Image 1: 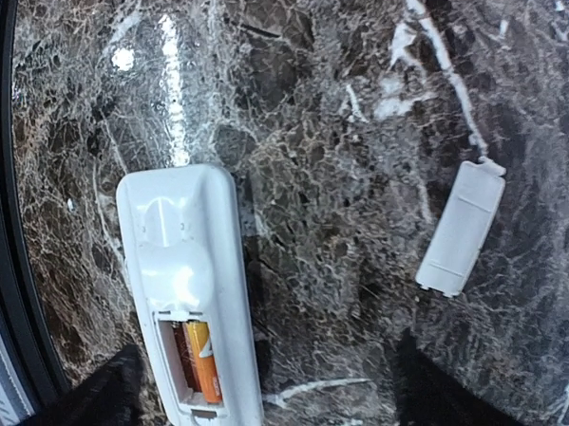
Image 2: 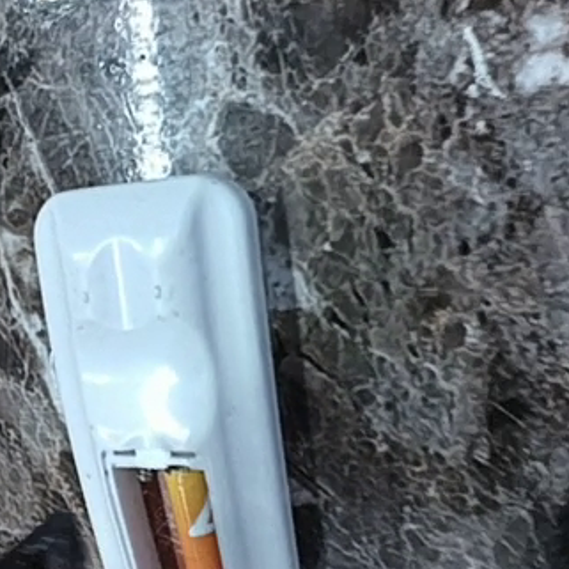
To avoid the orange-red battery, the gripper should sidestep right.
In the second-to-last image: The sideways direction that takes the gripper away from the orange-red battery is right.
